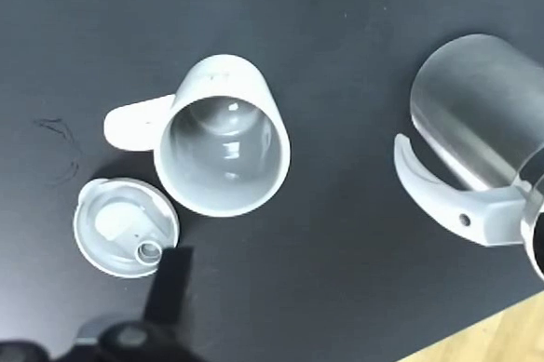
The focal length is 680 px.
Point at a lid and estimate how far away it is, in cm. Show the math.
Pixel: (127, 221)
Edge pixels: (75, 216), (178, 239)
Size in pixels = sqrt((178 - 75)^2 + (239 - 216)^2) = 106 px
Actual size: about 8.8 cm
Distance = focal length * actual size / size in pixels = 680 * 8.8 / 106 = 56.5 cm
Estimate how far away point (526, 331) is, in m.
1.612
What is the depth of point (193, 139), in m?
0.518
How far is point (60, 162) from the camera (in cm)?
56.4
